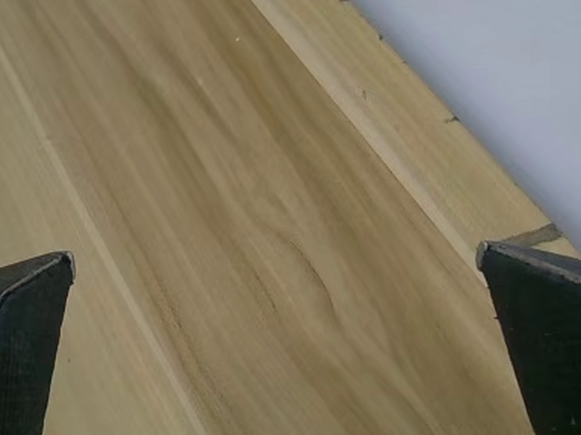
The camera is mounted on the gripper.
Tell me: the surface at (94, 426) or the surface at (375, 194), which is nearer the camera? The surface at (94, 426), by the look of it.
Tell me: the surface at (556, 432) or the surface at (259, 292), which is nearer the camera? The surface at (556, 432), by the look of it.
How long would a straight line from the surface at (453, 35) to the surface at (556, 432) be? 262 millimetres
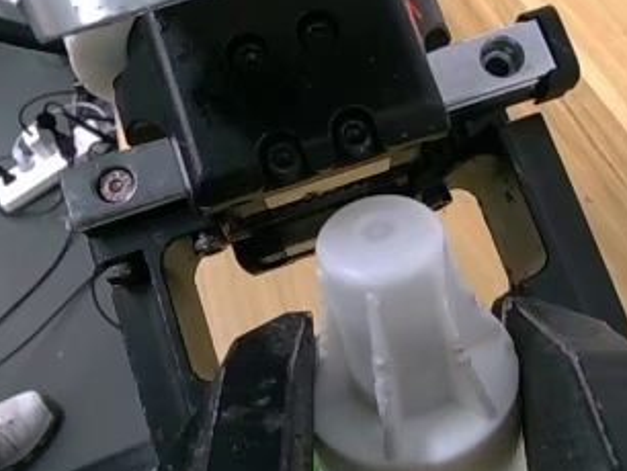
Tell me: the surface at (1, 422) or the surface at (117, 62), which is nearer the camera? The surface at (117, 62), by the look of it.
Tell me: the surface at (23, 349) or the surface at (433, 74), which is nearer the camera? The surface at (433, 74), by the look of it.
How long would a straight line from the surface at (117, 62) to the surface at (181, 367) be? 48 millimetres
